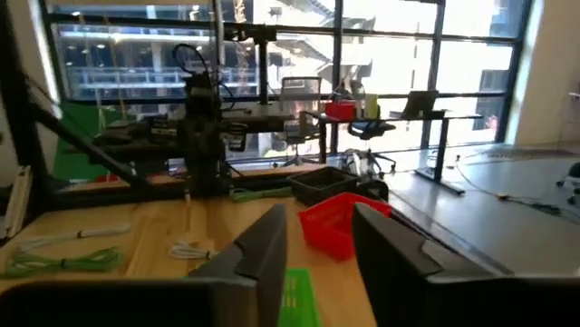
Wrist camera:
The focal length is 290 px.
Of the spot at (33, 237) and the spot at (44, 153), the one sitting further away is the spot at (44, 153).
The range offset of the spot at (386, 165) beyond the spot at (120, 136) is 2.847 metres.
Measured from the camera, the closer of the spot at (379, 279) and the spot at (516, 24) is the spot at (379, 279).
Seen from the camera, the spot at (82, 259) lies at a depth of 0.454 metres.
